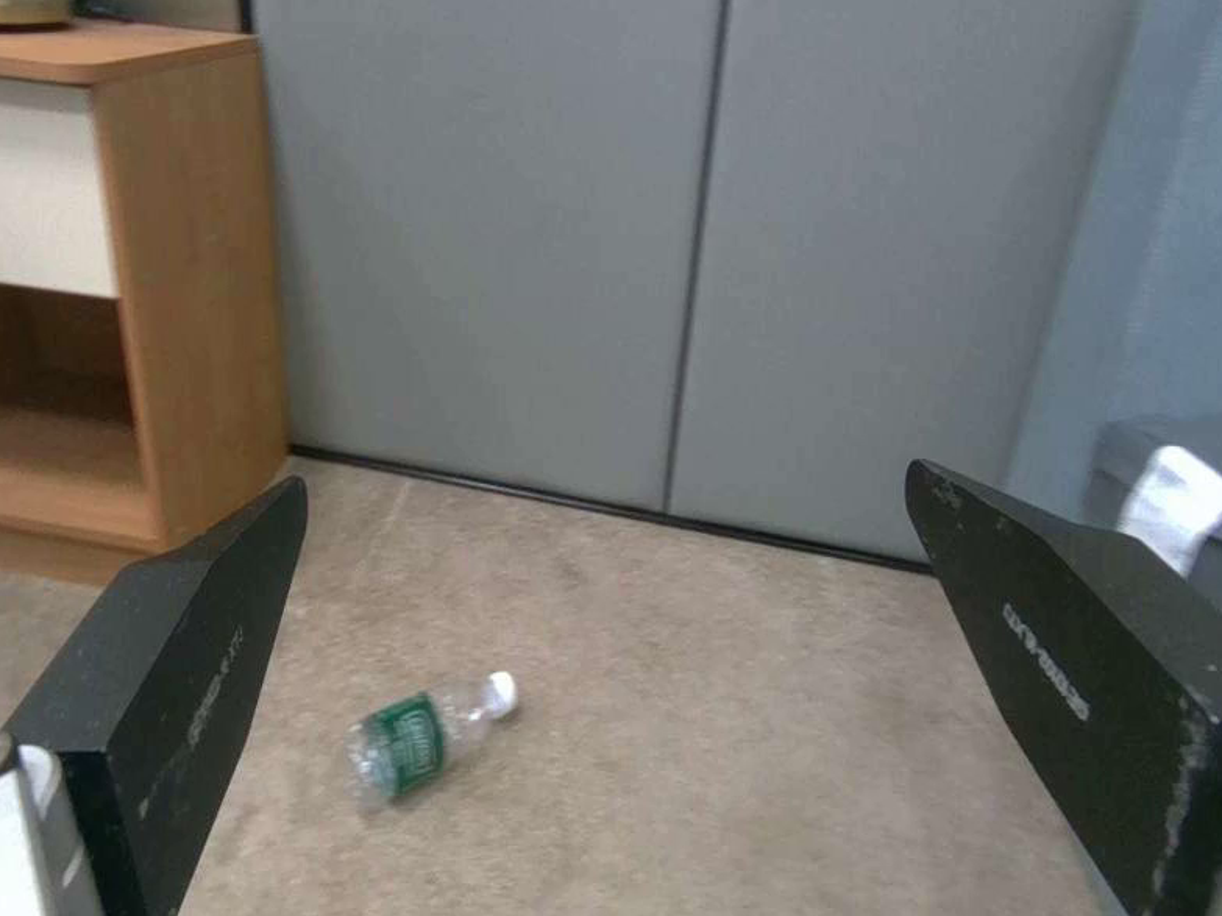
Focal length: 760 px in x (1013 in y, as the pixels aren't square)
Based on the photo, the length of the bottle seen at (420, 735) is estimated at 16.8 centimetres.
